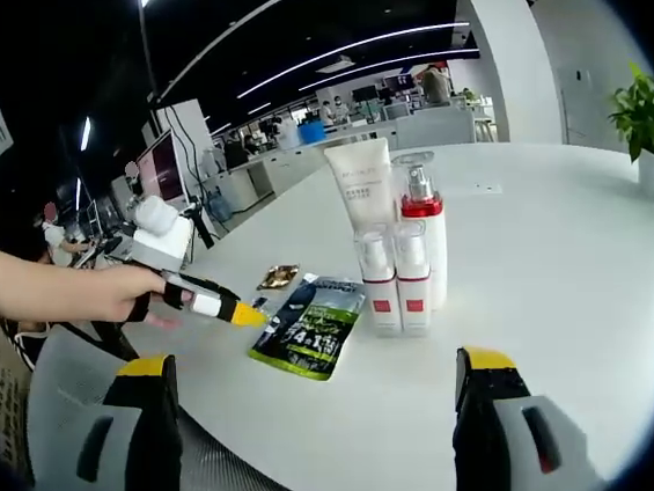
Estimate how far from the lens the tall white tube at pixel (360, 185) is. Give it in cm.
The tall white tube at pixel (360, 185) sits about 21.6 centimetres away.
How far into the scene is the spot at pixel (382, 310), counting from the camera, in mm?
Roughly 216 millimetres.
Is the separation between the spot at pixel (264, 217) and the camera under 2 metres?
yes
